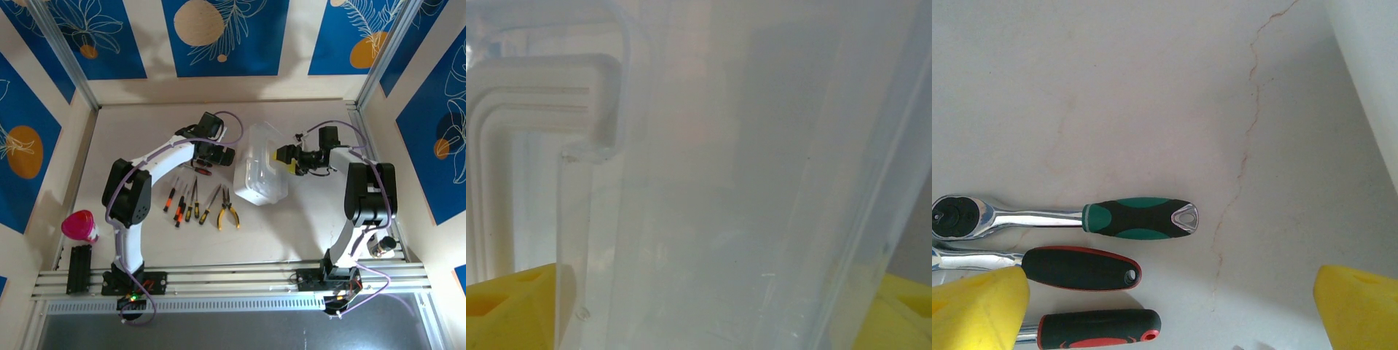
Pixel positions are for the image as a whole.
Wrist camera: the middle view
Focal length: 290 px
which nearer point x=523, y=298 vs point x=790, y=227: Point x=523, y=298
sensor-to-point x=481, y=310 distance: 3 in
front-most of point x=916, y=279, point x=552, y=301: Point x=552, y=301
point x=534, y=307 observed depth: 3 in
point x=914, y=279 z-depth: 5 in
dist point x=523, y=298 to point x=916, y=279: 6 in
point x=790, y=227 → point x=552, y=301 length: 5 in
